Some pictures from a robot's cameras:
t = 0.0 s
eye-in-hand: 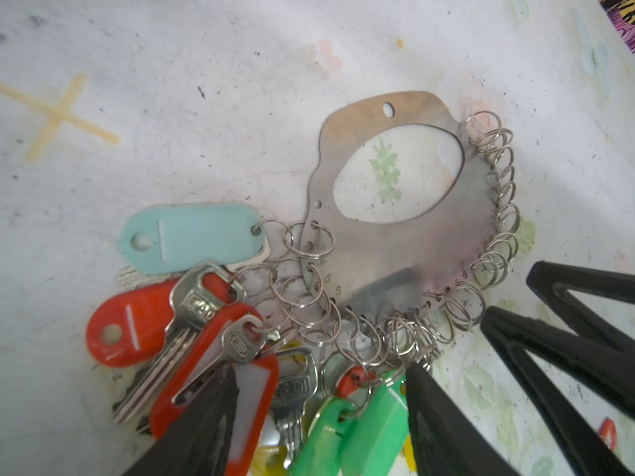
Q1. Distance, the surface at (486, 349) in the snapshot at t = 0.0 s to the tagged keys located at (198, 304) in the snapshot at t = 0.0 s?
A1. Approximately 18.1 cm

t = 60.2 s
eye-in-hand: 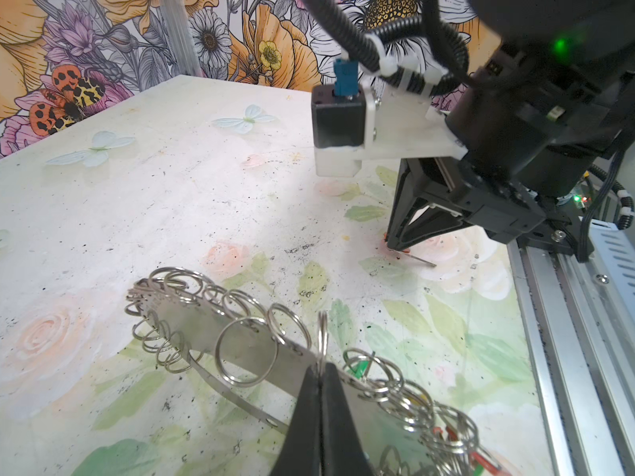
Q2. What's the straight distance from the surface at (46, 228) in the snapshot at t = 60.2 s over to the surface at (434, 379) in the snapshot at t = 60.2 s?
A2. Approximately 42.6 cm

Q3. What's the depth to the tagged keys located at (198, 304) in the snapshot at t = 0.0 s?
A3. Approximately 9.9 cm

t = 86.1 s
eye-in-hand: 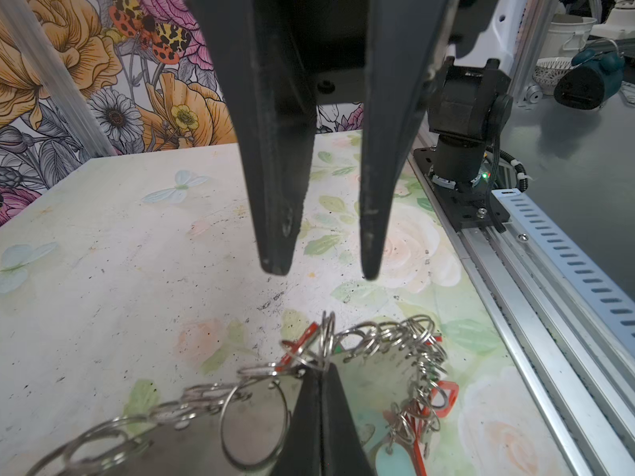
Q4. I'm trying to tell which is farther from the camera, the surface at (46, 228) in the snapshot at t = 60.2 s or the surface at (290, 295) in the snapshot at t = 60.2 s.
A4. The surface at (46, 228) in the snapshot at t = 60.2 s

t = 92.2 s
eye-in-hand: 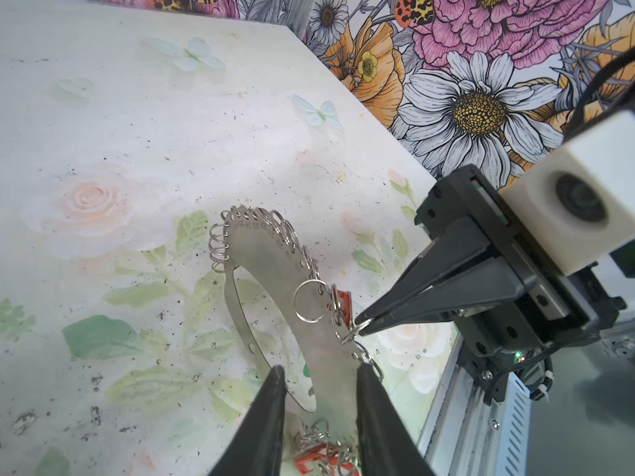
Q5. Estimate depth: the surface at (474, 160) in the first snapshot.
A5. Approximately 19.3 cm

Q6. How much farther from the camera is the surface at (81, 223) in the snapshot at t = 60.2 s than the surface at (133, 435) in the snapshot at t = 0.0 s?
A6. 22.5 cm

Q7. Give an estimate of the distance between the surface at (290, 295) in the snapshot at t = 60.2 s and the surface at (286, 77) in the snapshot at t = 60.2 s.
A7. Approximately 60.3 cm

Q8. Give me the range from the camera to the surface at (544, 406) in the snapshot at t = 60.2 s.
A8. Approximately 19.3 cm

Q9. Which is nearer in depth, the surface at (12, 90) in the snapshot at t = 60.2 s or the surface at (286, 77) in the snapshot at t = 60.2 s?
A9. The surface at (12, 90) in the snapshot at t = 60.2 s

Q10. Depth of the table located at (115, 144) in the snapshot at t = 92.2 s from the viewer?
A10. Approximately 30.2 cm

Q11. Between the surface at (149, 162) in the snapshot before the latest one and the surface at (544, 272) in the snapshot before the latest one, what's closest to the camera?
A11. The surface at (544, 272) in the snapshot before the latest one

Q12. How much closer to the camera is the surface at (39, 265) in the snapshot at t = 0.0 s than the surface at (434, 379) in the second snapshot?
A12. 11.9 cm

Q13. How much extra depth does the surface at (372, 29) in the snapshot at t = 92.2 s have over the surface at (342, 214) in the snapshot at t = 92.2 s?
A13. Approximately 22.7 cm

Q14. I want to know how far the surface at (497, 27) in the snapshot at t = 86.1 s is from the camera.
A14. Approximately 26.7 cm

